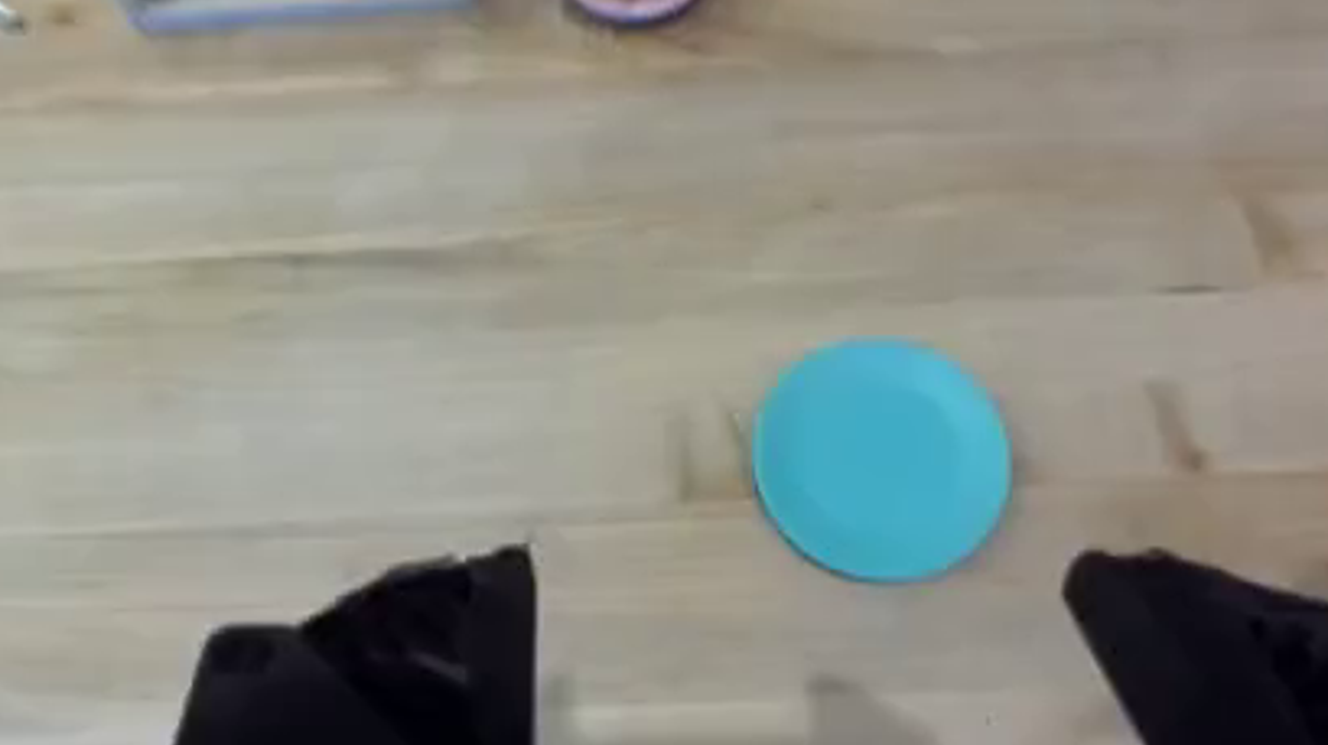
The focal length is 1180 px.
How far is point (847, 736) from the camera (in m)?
0.51
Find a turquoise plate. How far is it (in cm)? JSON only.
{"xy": [883, 460], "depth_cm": 53.9}
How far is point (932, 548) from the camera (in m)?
0.53
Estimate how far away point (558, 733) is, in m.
0.52
